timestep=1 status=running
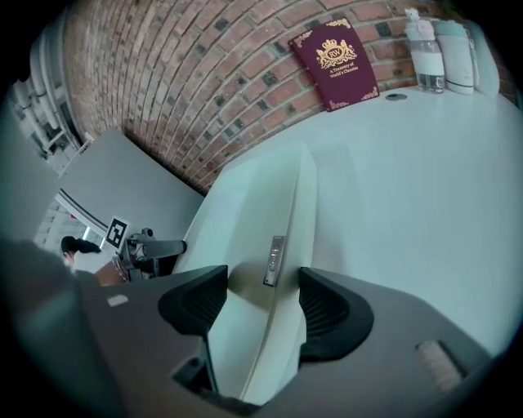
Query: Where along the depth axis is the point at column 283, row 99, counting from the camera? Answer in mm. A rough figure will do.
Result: Approx. 314 mm.
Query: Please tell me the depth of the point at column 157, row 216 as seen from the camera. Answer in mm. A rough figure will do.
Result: Approx. 598 mm.
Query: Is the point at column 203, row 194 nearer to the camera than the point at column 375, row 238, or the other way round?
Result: The point at column 375, row 238.
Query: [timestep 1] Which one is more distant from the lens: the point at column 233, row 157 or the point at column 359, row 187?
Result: The point at column 233, row 157.
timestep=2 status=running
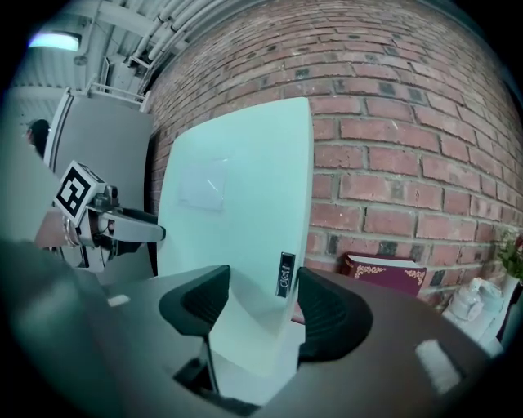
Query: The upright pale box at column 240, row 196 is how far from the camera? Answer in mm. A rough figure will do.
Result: Approx. 101 mm.
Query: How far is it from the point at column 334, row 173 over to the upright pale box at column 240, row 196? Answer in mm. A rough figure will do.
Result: Approx. 194 mm.
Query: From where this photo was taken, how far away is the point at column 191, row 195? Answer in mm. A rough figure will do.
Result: Approx. 121 mm.
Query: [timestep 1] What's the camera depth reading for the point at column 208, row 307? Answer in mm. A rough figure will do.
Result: Approx. 64 mm.
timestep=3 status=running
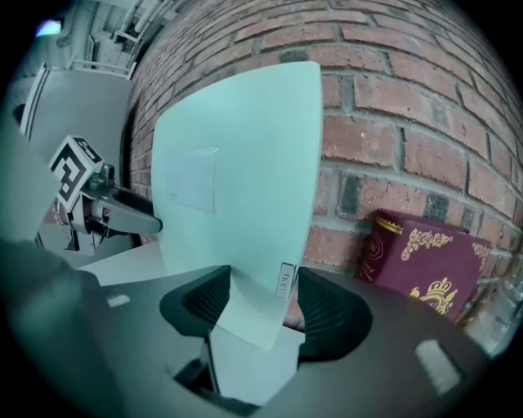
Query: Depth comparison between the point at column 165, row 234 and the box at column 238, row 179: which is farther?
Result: The point at column 165, row 234.
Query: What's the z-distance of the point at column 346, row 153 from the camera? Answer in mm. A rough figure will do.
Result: Approx. 102 mm.
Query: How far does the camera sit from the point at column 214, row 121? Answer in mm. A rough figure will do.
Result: Approx. 87 mm.
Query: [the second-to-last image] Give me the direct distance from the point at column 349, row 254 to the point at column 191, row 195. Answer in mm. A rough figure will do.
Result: Approx. 276 mm.
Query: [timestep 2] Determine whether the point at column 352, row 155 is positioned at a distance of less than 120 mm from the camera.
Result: No.
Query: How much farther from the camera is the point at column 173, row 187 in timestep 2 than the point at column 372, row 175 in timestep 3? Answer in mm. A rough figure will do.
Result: 41 mm.
